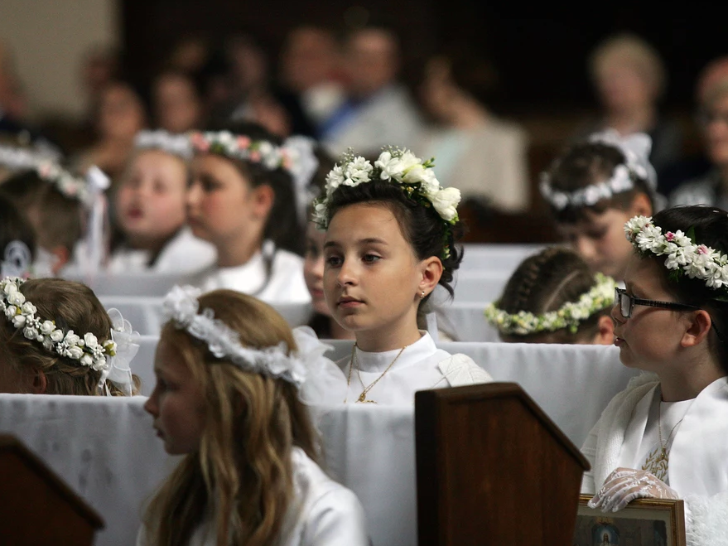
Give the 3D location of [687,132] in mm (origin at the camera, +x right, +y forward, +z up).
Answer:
(2428, 16326, 1049)

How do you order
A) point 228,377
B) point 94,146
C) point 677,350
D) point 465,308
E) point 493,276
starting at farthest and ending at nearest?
point 94,146 → point 493,276 → point 465,308 → point 677,350 → point 228,377

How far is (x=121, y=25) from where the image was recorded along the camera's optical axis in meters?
18.9

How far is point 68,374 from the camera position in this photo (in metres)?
5.10

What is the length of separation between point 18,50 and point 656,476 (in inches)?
585

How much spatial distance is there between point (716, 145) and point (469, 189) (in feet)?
13.7

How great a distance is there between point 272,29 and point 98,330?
46.0 feet

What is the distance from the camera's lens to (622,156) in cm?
805

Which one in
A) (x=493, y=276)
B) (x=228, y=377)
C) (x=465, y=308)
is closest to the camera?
(x=228, y=377)

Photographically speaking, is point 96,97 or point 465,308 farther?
point 96,97

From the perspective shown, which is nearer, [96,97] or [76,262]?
[76,262]

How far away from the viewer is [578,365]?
5.30 meters

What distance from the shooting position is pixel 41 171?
982 centimetres

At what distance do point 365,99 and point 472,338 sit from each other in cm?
947

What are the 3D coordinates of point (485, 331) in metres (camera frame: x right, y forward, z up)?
(0.39, 7.06, -0.19)

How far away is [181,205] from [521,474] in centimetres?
691

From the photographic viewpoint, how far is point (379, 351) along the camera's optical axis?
17.6ft

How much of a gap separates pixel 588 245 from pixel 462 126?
7.06 metres

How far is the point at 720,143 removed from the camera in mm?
10308

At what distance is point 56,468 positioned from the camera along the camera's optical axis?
15.1ft

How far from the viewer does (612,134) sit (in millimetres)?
8821

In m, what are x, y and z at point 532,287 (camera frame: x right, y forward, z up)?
(0.47, 6.11, -0.04)
